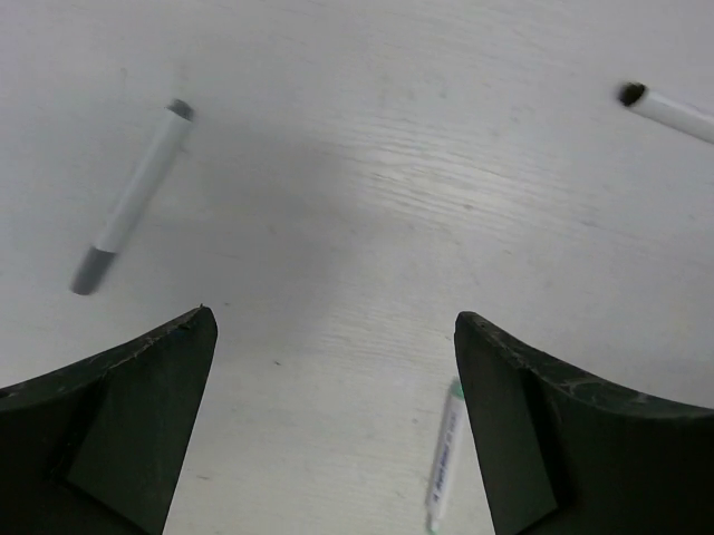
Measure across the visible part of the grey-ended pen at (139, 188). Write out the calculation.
Physical size ≈ 12.6 cm
Opposite edges: (83, 295), (186, 102)
Size in the image = √((186 − 83)² + (295 − 102)²) = 219 px
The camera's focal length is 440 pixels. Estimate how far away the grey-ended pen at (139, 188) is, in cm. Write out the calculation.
Distance from the camera = focal length × physical size / size in the image = 440 × 12.6 / 219 = 25.3 cm
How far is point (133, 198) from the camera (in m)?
0.243
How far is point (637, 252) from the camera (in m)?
0.259
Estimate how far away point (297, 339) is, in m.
0.265
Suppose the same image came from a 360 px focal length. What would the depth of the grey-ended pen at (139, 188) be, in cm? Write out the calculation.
Distance from the camera = focal length × physical size / size in the image = 360 × 12.6 / 219 = 20.7 cm
